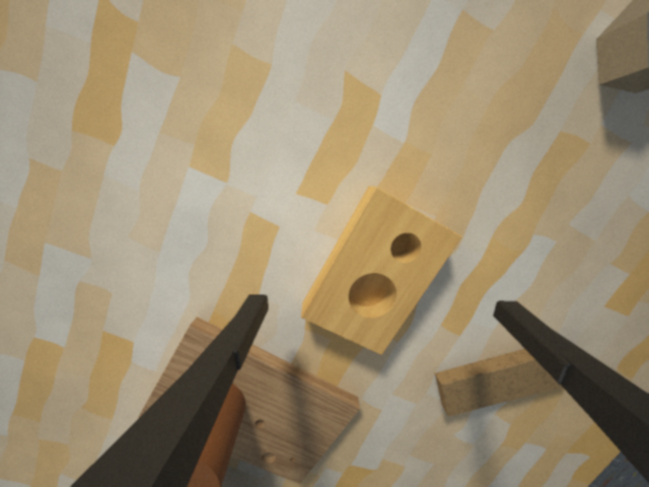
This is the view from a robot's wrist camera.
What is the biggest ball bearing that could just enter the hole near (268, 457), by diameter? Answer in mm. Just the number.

10

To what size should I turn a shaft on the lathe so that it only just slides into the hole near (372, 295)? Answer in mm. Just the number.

28

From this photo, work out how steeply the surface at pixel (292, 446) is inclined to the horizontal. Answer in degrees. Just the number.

0

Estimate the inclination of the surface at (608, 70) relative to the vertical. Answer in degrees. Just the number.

0

